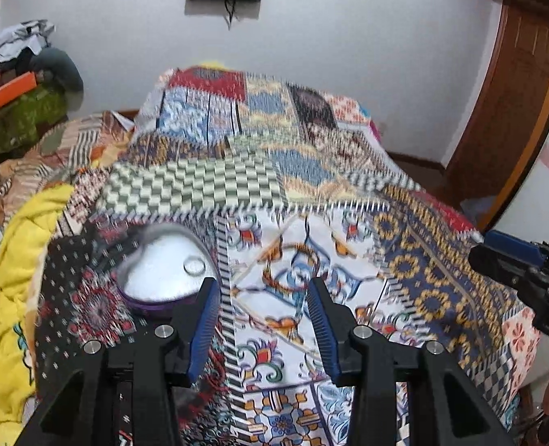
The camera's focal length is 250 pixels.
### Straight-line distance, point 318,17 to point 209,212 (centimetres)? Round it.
approx. 145 cm

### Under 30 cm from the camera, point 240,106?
no

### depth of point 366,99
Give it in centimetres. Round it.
approx. 150 cm

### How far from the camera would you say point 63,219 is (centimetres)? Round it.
approx. 26 cm

